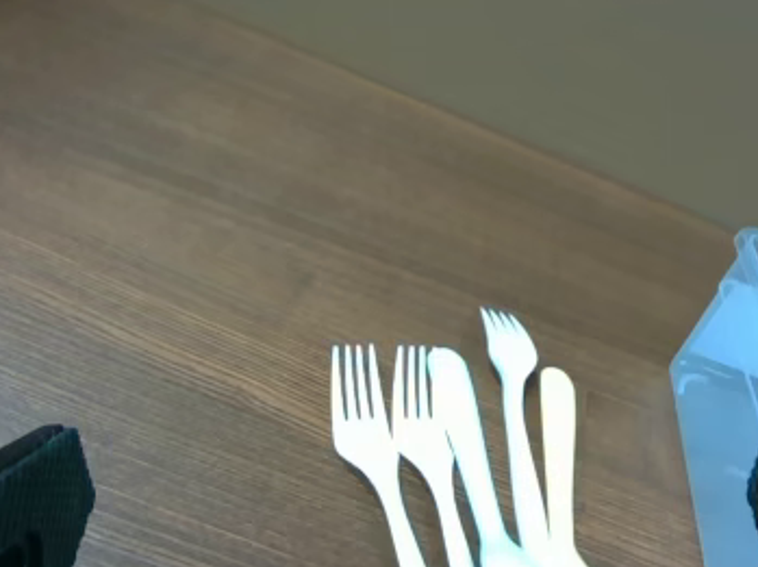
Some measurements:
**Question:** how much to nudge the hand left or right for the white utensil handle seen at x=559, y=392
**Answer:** Right: 6.9 cm.

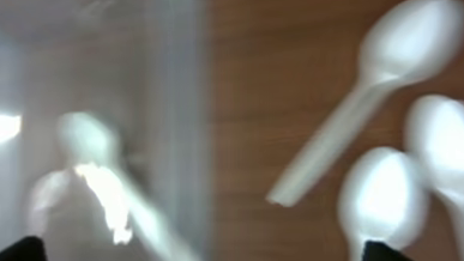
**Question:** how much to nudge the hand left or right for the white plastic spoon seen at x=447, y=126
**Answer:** Right: 15.2 cm.

